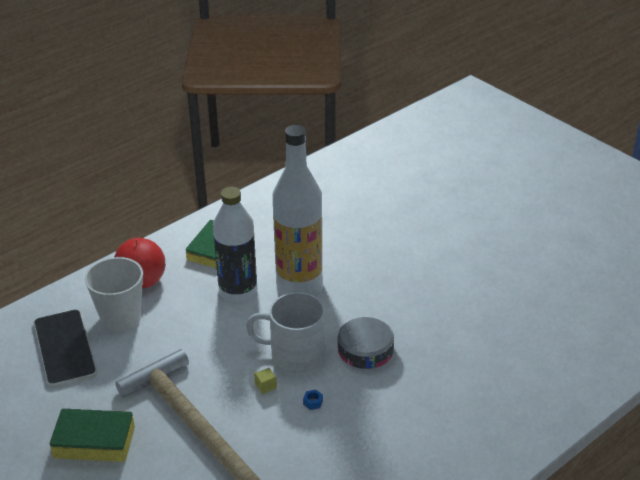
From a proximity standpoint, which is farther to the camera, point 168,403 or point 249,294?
point 249,294

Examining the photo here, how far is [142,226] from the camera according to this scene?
323.4 centimetres

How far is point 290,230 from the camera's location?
1661 mm

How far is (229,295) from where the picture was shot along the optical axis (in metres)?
1.745

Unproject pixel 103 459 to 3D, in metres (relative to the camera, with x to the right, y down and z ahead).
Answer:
(-0.297, 0.301, 1.493)

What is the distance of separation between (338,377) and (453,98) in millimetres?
825

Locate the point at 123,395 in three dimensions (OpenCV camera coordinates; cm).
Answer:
(-28.5, 22.6, 158.0)

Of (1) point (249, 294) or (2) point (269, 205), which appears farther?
(2) point (269, 205)

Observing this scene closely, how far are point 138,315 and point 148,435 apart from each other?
234mm

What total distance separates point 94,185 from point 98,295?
1816mm

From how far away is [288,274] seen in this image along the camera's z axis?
1719mm

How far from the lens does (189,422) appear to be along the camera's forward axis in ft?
5.004

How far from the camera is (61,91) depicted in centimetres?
384.3

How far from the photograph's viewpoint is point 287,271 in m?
1.716

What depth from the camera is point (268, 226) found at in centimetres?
190.3

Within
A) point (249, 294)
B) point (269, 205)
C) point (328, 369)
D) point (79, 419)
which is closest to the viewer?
point (79, 419)

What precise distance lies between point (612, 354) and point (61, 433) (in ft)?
2.684
